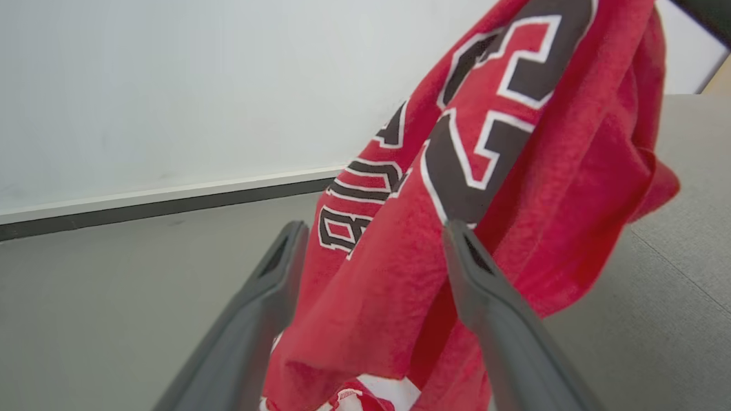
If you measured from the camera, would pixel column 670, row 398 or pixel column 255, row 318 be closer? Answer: pixel column 255, row 318
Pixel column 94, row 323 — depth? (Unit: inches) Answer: 21
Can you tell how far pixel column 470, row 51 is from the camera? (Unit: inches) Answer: 6
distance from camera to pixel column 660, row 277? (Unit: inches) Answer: 15
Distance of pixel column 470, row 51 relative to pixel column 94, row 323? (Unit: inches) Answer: 27
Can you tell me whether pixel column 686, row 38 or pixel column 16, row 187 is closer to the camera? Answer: pixel column 16, row 187
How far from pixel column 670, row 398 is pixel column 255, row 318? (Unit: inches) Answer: 20
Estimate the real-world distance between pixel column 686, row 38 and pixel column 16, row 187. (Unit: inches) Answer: 68
